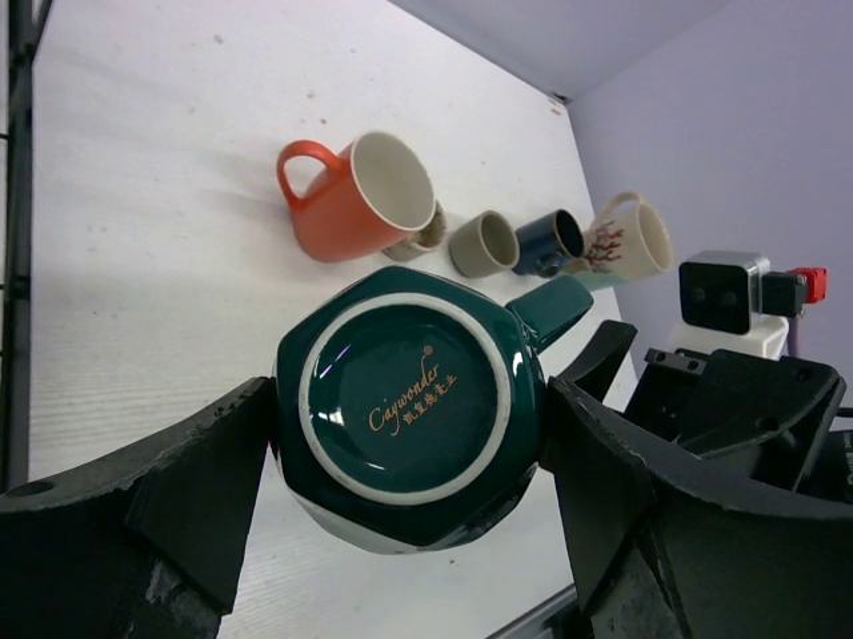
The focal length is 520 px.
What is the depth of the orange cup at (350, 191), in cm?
41.6
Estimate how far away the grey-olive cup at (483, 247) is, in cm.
53.9
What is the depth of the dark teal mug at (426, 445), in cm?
11.6
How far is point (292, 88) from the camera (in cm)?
47.3
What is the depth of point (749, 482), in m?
0.08
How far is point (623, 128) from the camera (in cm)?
89.5
